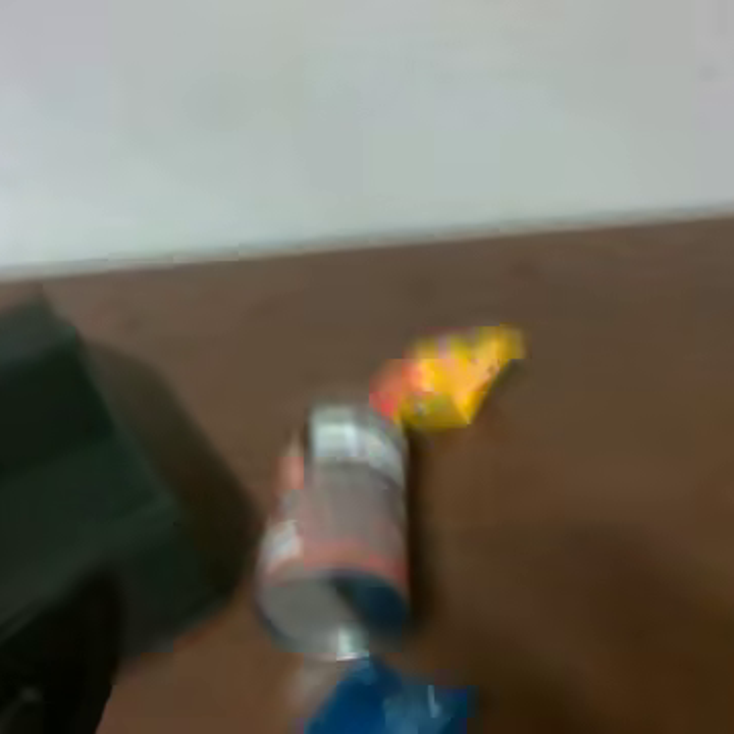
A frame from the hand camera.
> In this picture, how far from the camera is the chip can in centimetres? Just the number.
26.3
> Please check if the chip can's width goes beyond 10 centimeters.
Nope.
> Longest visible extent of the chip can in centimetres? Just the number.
11.8
